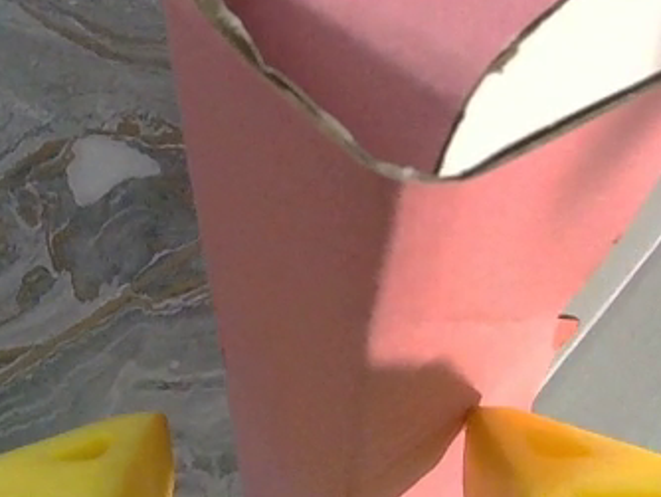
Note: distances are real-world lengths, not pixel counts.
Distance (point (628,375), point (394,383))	13 centimetres
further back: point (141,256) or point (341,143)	point (141,256)
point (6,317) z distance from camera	17 centimetres
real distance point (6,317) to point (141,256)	3 centimetres
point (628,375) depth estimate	19 centimetres
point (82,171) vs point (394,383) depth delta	10 centimetres
